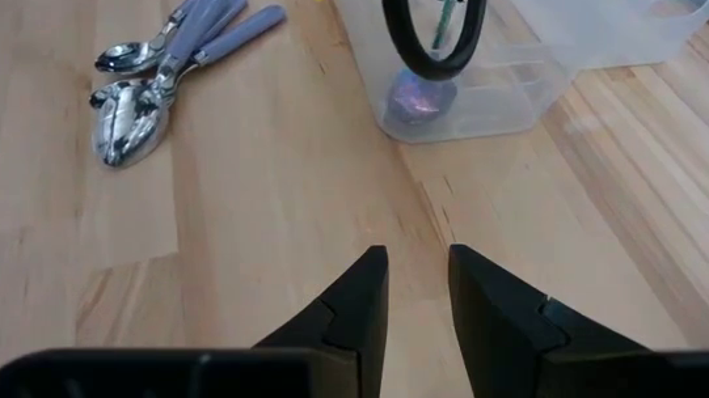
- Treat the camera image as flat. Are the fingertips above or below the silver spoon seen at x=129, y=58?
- below
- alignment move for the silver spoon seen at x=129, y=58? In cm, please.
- left: 18.2 centimeters and up: 3.8 centimeters
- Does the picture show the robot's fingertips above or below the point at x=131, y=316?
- above
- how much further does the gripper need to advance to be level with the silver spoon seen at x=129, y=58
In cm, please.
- 19.9 centimeters
